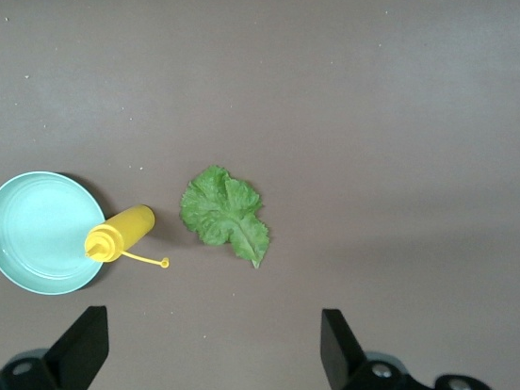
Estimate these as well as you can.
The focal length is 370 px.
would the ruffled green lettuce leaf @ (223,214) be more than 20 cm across no
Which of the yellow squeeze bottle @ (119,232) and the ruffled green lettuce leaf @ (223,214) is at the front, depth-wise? The yellow squeeze bottle is closer.
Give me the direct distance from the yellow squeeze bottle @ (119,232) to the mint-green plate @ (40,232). Approximately 22.6 cm.
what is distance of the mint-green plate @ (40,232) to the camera 58.3 cm or so.
